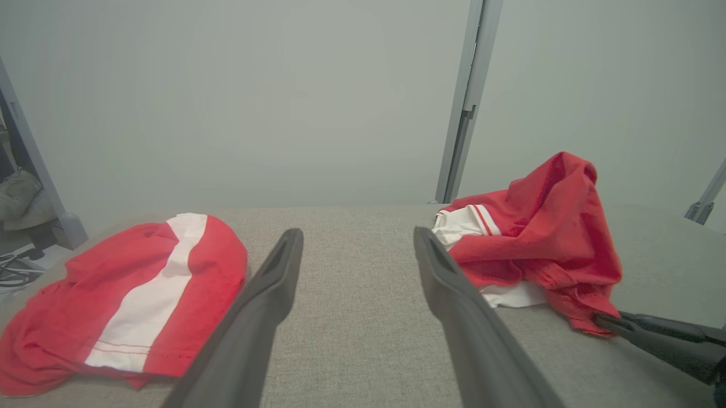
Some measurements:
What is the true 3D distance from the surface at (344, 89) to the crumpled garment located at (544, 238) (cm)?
~53.0 cm.
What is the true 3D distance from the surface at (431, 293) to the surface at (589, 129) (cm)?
~94.3 cm.
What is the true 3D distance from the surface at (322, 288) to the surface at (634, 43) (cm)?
~96.9 cm.
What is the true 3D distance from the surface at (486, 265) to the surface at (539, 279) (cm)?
~4.7 cm.
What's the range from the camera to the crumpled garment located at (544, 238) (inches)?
~9.2 in.
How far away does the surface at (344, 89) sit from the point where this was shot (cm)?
~62.1 cm.
